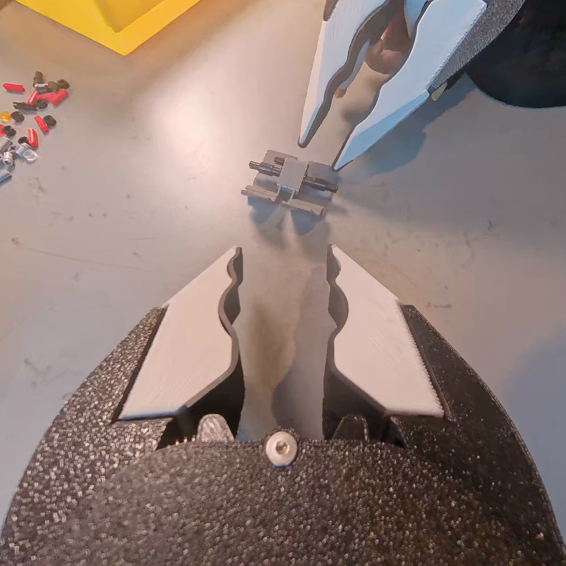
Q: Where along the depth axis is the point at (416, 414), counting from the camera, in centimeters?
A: It's roughly 6.2 cm from the lens.
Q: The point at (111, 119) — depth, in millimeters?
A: Estimated at 218 mm.
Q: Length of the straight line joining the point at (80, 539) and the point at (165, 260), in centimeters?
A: Best guess: 15.0 cm.
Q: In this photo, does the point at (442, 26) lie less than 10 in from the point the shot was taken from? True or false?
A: True
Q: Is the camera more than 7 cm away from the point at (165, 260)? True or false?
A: True
